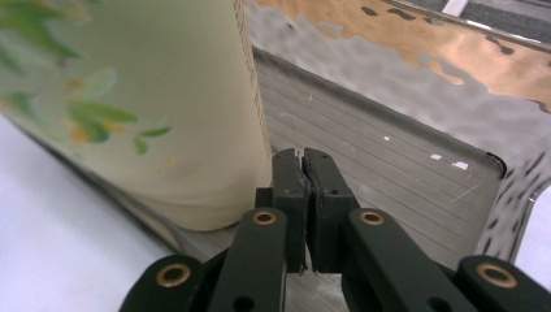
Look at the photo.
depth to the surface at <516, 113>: 14.7 centimetres
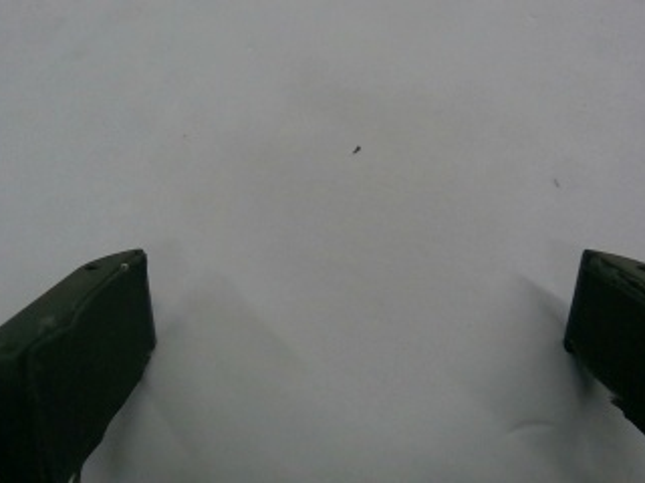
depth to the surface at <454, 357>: 9.7 centimetres
